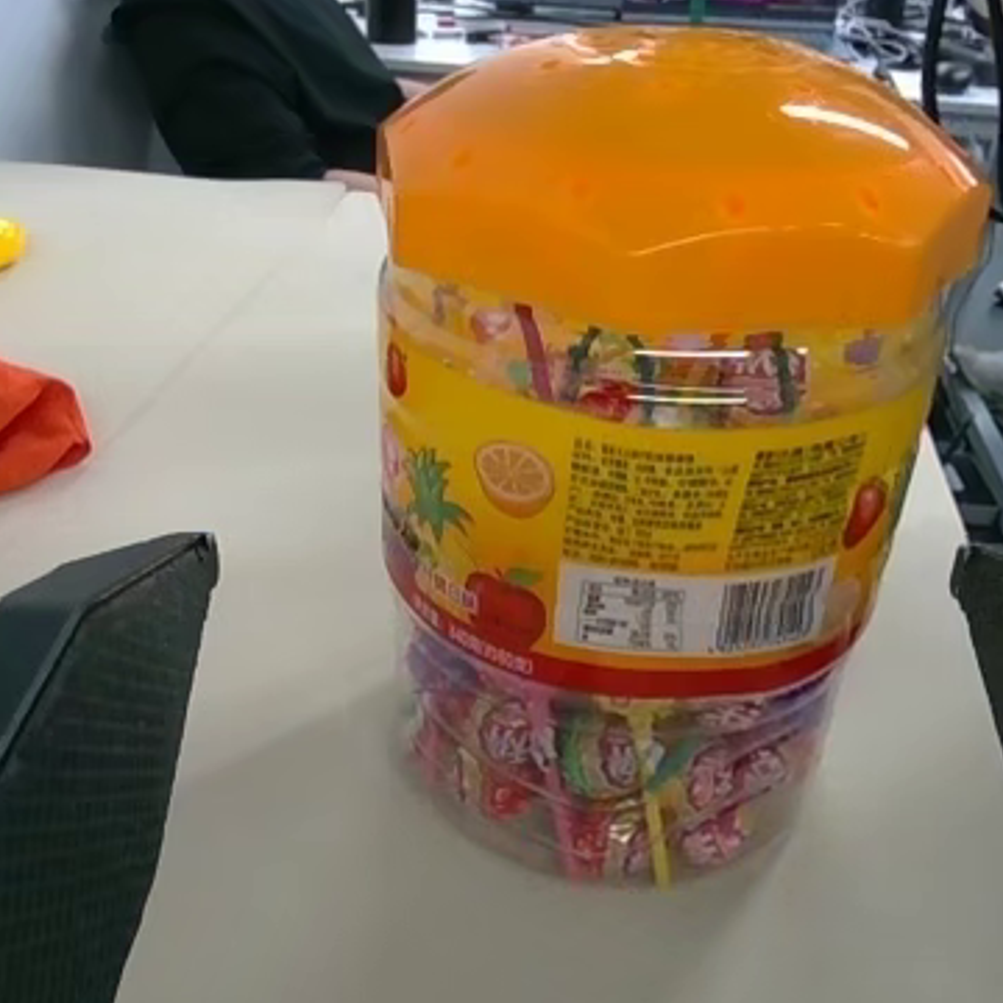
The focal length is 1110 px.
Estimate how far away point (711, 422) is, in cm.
20.4
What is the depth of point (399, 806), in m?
0.298
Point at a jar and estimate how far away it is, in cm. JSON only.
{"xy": [664, 463], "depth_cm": 20.8}
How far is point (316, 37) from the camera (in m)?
1.194
